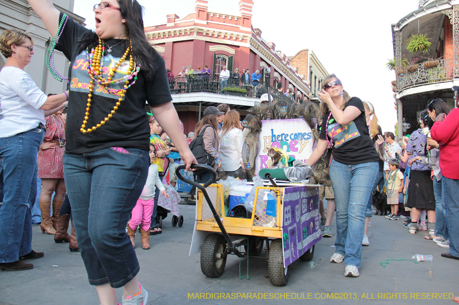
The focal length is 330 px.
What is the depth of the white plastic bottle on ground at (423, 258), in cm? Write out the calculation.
Edge pixels: (411, 258), (433, 258)
True size ≈ 26.7 cm
Size in pixels = 433 − 411 = 22 px
Distance = focal length × true size / size in pixels = 330 × 26.7 / 22 = 400.5 cm
